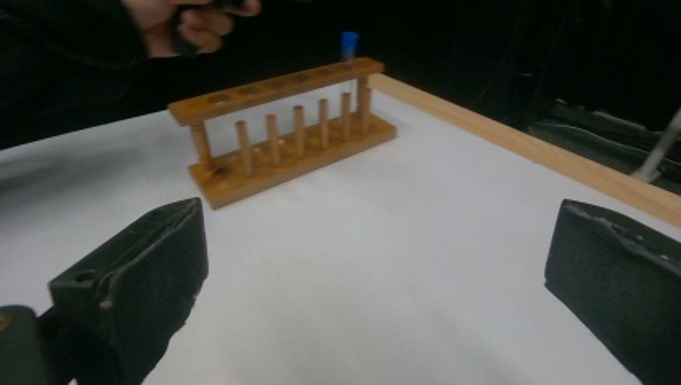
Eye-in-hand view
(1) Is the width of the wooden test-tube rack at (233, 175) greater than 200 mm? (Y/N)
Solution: N
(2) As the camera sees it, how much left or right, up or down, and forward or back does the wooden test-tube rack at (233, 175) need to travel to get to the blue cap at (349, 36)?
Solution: right 117 mm, up 152 mm and forward 24 mm
